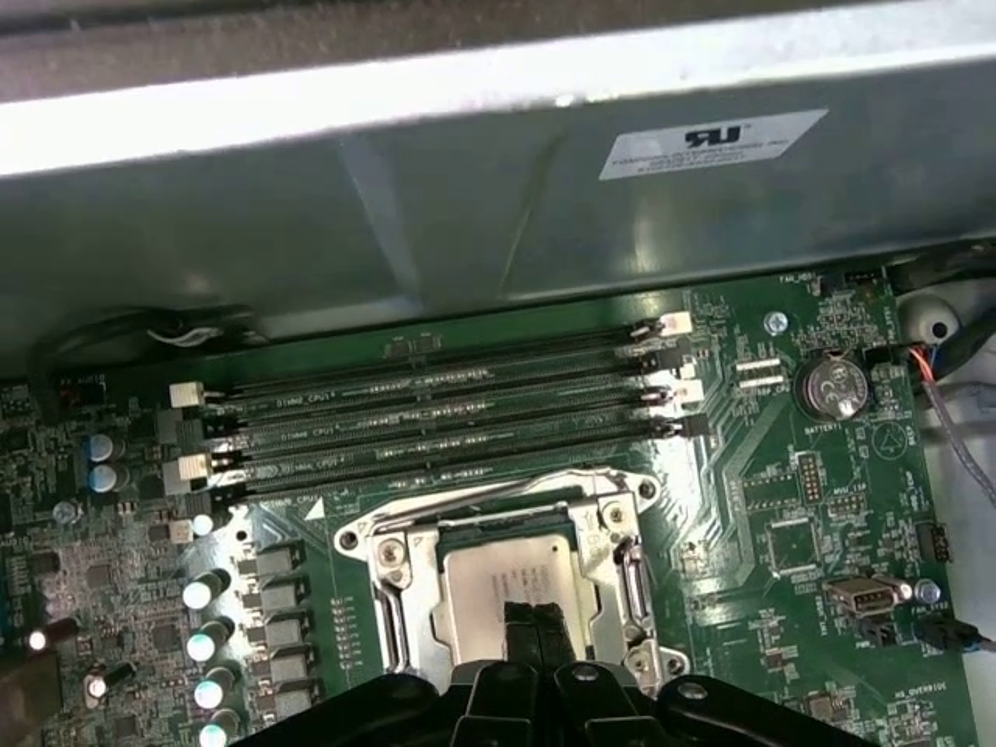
> In the real world, how wide is the coin battery (centimeters)? Number only.
2.4
> The coin battery is how far from the camera (centimeters)? Number only.
19.7
> Range to the cpu cover (centimeters)? Number only.
18.3
